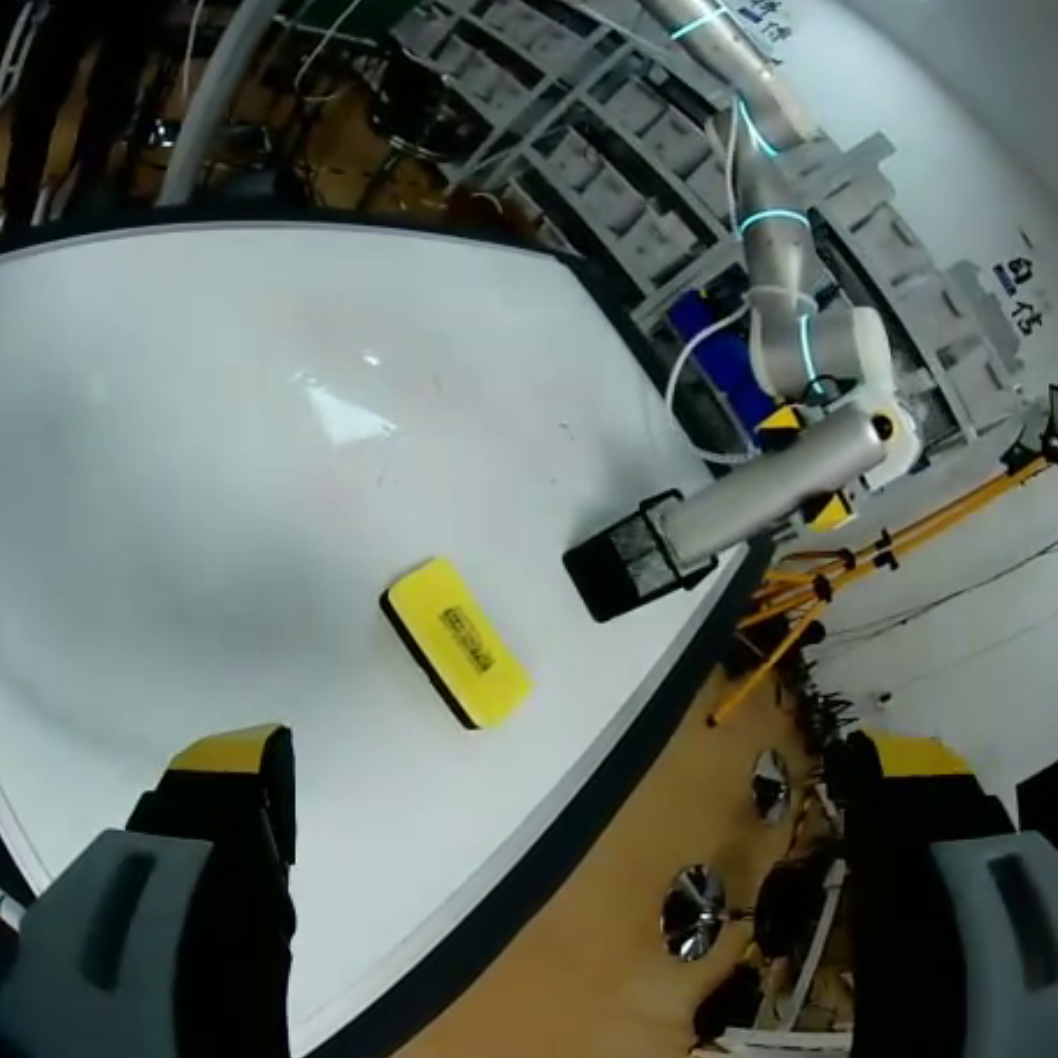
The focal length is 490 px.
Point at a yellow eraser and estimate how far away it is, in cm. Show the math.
Pixel: (431, 608)
Edge pixels: (408, 575), (506, 717)
Span in pixels = √((506 − 408)² + (717 − 575)²) = 173 px
Actual span ≈ 11.0 cm
Depth = focal length × actual span / span in pixels = 490 × 11.0 / 173 = 31.2 cm
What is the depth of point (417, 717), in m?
0.278
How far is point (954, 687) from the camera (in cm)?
201.6
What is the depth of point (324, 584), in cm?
27.5
